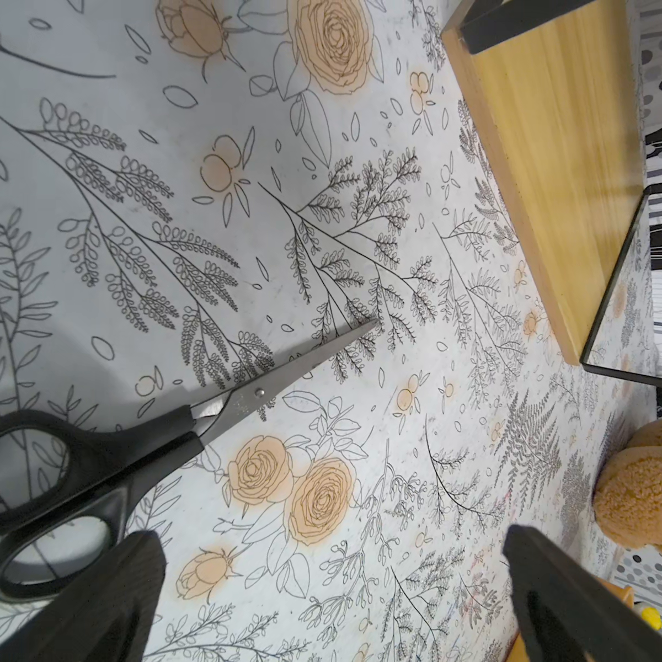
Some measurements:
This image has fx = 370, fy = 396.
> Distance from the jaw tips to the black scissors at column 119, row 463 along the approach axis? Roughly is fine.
Close to 2 cm.
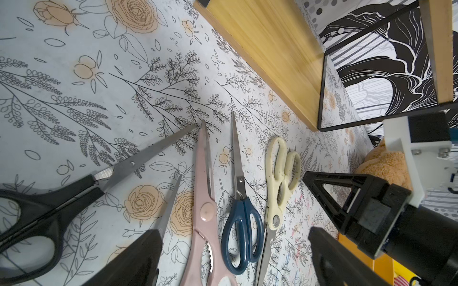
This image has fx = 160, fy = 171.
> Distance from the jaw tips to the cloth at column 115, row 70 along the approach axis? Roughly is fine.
Close to 8 cm.
